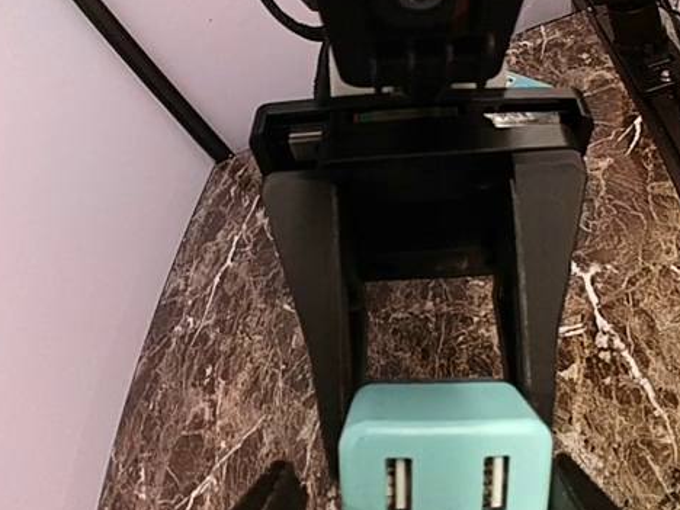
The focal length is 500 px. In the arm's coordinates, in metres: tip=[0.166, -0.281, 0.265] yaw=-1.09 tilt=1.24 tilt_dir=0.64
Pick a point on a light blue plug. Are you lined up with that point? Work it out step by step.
Light blue plug: at (443, 462)
Where the gripper would land if lowered vertically: (422, 482)
Gap right in the picture ~ 0.010 m
Gap up in the picture ~ -0.001 m
Picture right, in the arm's axes = (cos(yaw), sin(yaw)) = (cos(-1.09), sin(-1.09)) = (0.462, -0.887)
Picture up, in the arm's axes = (-sin(yaw), cos(yaw)) = (0.887, 0.462)
Move = gap right * picture right + gap up * picture up = 0.010 * (0.462, -0.887) + (-0.001) * (0.887, 0.462) = (0.004, -0.009) m
New position = tip + move = (0.166, -0.281) + (0.004, -0.009) = (0.170, -0.290) m
Length of the move = sqrt(0.004**2 + (-0.009)**2) = 0.010 m
Lined up (within 0.02 m)? 0.010 < 0.02, so yes
